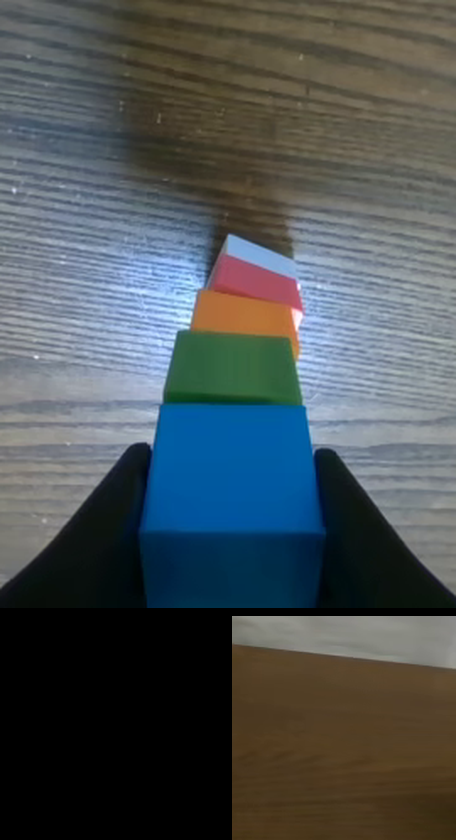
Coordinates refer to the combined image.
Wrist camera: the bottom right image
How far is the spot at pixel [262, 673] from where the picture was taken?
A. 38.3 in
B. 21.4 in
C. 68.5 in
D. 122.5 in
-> B. 21.4 in
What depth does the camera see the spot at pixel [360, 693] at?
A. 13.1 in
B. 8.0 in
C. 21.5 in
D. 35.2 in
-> C. 21.5 in
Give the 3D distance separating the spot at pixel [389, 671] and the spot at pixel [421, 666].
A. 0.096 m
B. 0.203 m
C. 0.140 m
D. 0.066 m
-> D. 0.066 m
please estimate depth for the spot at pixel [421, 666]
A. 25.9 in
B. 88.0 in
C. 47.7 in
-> A. 25.9 in
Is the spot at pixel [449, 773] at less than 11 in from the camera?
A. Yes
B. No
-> B. No
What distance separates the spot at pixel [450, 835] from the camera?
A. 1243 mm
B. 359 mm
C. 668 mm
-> B. 359 mm
